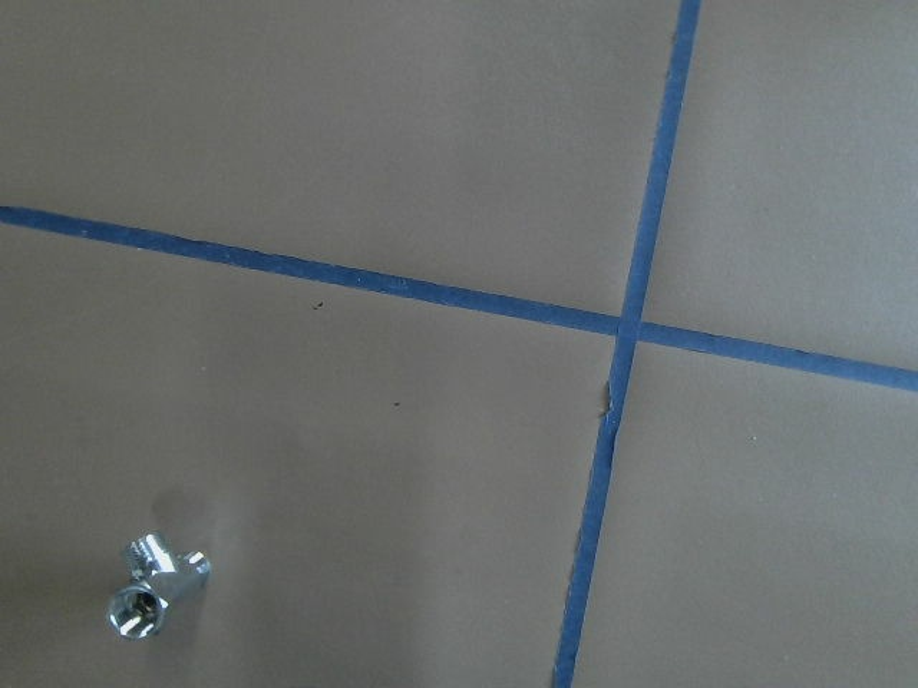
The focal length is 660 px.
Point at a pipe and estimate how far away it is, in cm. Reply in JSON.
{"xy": [157, 584], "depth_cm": 29.5}
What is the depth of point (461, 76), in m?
0.344
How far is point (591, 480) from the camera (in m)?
0.339
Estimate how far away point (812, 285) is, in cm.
33.8
